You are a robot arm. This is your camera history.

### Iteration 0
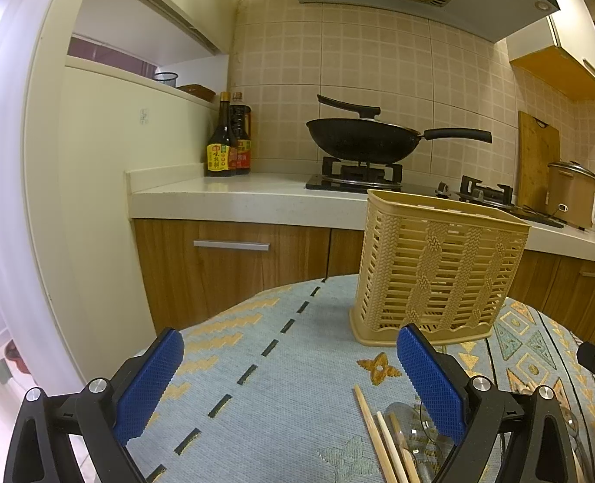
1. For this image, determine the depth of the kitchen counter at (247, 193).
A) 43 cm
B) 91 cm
A
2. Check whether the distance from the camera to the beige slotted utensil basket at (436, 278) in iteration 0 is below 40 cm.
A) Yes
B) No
A
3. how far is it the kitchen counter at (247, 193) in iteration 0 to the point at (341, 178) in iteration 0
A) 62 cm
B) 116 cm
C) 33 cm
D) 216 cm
C

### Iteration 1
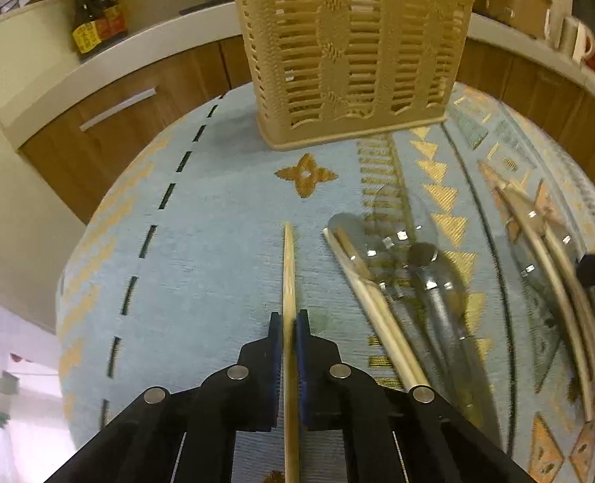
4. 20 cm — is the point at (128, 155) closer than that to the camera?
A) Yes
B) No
B
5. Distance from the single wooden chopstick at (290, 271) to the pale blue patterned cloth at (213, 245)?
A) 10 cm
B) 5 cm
B
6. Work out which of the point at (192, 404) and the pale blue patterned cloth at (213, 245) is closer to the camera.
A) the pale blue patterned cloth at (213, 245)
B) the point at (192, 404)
B

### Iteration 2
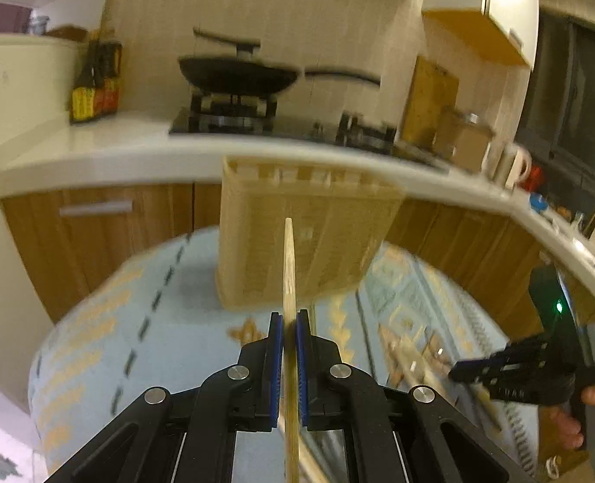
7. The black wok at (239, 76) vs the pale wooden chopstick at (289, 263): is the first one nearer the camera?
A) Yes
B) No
B

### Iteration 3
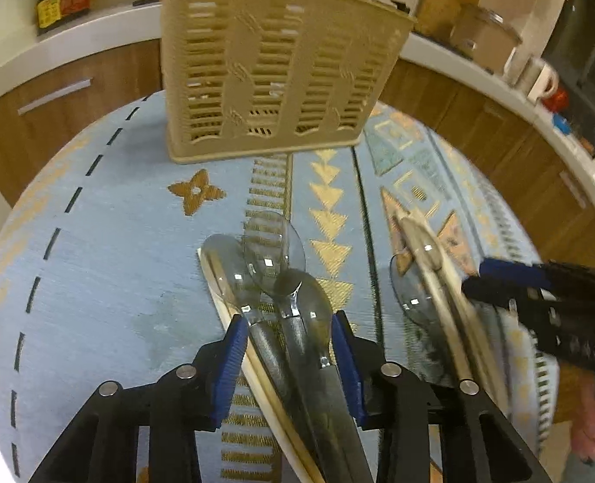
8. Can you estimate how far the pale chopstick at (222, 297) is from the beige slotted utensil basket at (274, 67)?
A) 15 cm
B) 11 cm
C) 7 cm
A
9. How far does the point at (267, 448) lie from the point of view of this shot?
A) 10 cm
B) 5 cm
A
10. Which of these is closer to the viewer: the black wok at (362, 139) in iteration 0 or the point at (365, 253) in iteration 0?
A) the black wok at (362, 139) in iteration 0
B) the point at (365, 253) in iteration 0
B
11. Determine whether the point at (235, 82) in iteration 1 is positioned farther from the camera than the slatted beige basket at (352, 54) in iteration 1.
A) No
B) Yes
B
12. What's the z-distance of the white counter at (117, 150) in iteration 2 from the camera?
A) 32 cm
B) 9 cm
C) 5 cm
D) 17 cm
A
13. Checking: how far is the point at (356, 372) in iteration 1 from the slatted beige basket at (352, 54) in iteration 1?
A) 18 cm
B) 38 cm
A
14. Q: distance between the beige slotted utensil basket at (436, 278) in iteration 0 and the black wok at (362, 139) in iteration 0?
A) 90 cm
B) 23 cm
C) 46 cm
C
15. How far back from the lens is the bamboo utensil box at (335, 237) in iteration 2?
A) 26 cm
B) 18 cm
A
